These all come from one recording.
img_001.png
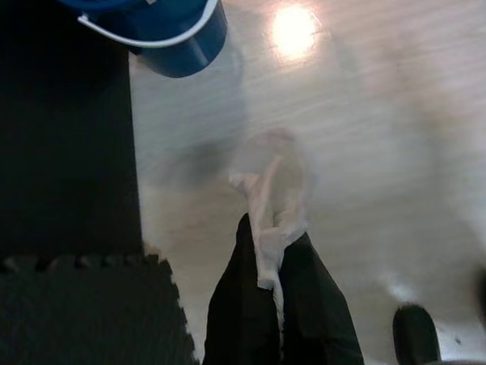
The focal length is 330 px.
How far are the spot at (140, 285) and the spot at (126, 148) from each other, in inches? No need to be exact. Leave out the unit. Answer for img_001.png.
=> 12
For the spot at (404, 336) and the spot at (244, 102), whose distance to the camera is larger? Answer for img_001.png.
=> spot at (244, 102)
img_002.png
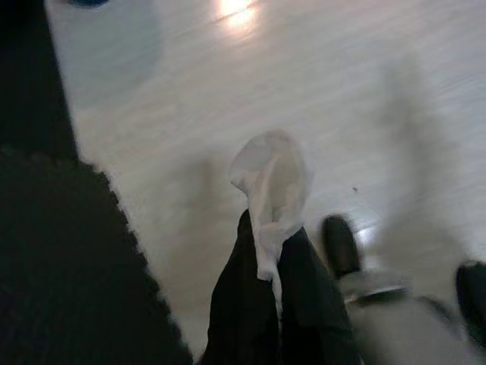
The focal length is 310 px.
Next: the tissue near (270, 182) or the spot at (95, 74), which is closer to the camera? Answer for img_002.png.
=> tissue near (270, 182)
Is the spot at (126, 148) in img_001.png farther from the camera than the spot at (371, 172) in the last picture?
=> Yes.
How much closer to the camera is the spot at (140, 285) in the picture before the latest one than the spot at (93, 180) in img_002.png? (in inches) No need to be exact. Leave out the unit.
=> 5
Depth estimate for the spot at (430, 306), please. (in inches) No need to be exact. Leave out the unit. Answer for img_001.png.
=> 22
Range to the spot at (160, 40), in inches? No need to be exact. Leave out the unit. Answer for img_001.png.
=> 23
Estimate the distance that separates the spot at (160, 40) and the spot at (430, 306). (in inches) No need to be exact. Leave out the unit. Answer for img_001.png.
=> 26
